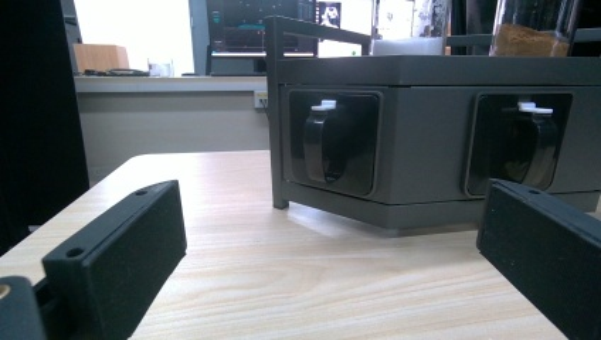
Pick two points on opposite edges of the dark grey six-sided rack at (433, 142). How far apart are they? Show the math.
Physical span ≈ 12.4 cm
Opposite edges: (417, 227), (439, 56)
Apparent span = √((439 - 417)² + (227 - 56)²) = 172 px
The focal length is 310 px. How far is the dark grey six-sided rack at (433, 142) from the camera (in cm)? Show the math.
Distance from the camera = focal length × physical span / apparent span = 310 × 12.4 / 172 = 22.3 cm
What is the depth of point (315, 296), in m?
0.177
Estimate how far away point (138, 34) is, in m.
3.489
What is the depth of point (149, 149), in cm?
152.3
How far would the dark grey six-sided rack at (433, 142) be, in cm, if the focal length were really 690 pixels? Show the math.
Distance from the camera = focal length × physical span / apparent span = 690 × 12.4 / 172 = 49.7 cm
